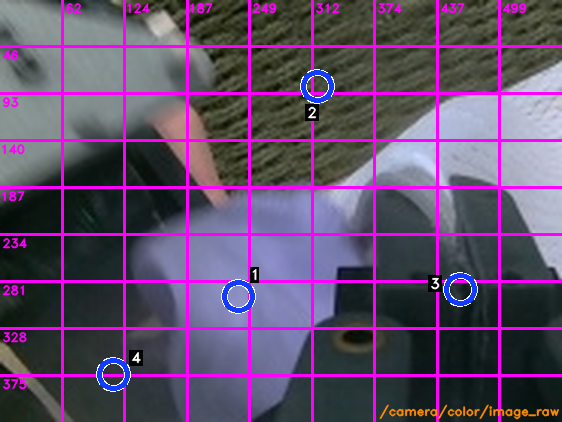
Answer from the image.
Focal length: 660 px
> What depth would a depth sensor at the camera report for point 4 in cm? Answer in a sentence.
The camera is 15.0 centimeters from point 4.
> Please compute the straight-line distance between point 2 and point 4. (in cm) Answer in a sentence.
It comes to 18.9 centimeters.
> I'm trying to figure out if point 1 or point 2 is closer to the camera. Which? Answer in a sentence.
It looks like point 1 is nearer.
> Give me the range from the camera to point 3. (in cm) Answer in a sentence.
It's 8.2 centimeters away.
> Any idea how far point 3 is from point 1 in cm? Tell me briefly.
~4.1 centimeters
